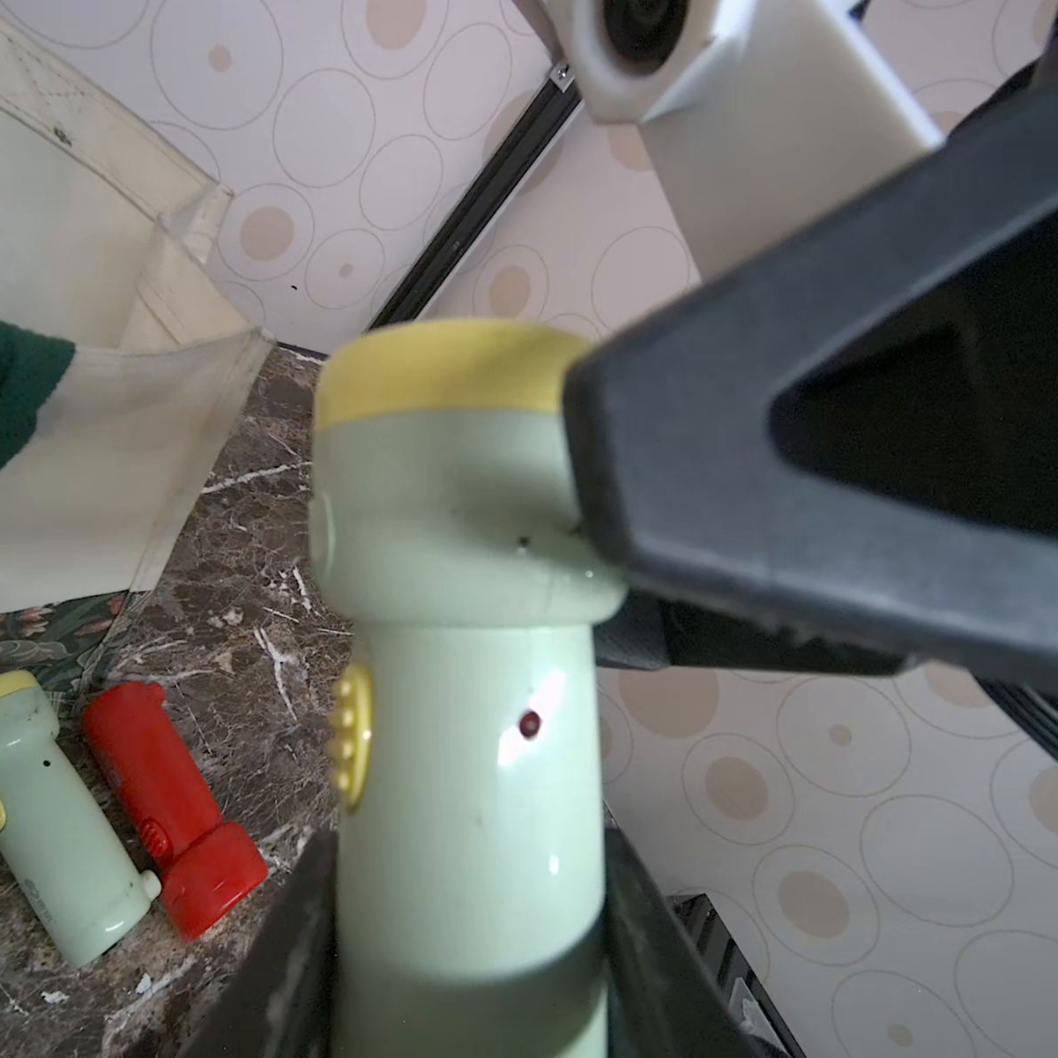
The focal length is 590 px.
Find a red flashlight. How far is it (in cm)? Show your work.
Pixel: (206, 853)
Edges: (105, 692), (228, 910)
Apparent span = √((228 - 105)² + (910 - 692)²) = 250 px
Real span ≈ 11.9 cm
Distance = focal length × real span / apparent span = 590 × 11.9 / 250 = 28.1 cm
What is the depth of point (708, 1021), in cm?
5.9
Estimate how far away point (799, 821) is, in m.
0.57
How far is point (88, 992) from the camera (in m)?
0.26
